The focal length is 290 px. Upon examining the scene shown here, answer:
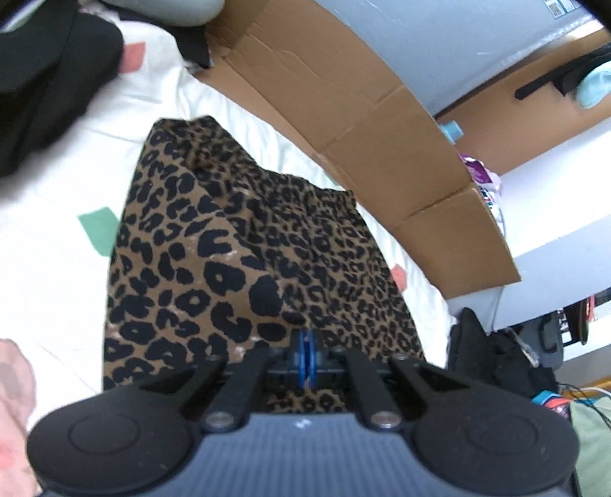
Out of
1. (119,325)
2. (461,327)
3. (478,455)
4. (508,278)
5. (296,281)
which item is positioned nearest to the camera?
(478,455)

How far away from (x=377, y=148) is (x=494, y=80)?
46.1 cm

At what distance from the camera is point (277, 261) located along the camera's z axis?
12.13 inches

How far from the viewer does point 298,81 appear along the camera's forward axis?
448 millimetres

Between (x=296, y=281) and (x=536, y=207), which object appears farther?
(x=536, y=207)

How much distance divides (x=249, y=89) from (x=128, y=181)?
0.346 meters

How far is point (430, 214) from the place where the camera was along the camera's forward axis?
0.508m

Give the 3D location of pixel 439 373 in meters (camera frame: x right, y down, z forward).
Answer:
(0.043, 0.034, 0.079)

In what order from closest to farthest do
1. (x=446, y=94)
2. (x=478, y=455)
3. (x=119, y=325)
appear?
(x=478, y=455) < (x=119, y=325) < (x=446, y=94)

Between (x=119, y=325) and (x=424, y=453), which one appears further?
(x=119, y=325)

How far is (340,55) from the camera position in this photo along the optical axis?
38.9 cm

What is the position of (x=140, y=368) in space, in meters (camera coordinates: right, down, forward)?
(-0.130, 0.079, 0.186)

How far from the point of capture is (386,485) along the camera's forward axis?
3.9 centimetres

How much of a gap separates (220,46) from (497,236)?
2.215ft

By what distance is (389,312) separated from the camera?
439mm

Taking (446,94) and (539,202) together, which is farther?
(539,202)

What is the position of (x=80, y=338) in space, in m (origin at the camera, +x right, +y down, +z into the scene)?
(-0.187, 0.058, 0.175)

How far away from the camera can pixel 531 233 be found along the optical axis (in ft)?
1.594

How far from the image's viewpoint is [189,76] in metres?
0.333

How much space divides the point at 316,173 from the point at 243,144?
5.49 inches

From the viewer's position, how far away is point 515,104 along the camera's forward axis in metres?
0.519

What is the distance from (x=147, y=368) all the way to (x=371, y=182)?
49.5 centimetres

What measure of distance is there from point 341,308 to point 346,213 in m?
0.160
